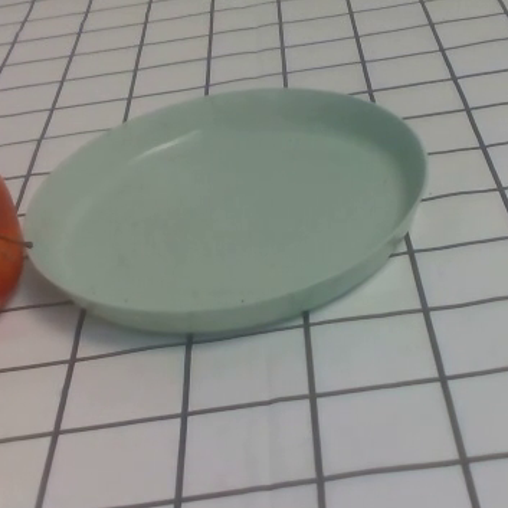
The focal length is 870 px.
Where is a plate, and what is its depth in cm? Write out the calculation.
Pixel: (230, 210)
Opposite edges: (31, 252), (425, 173)
Span in the image = sqrt((425 - 31)**2 + (252 - 173)**2) = 402 px
Actual span ~ 18.5 cm
Distance = focal length * actual span / span in the image = 870 * 18.5 / 402 = 40.0 cm
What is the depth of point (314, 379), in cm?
34.1
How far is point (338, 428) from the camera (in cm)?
32.1
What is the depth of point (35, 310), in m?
0.39
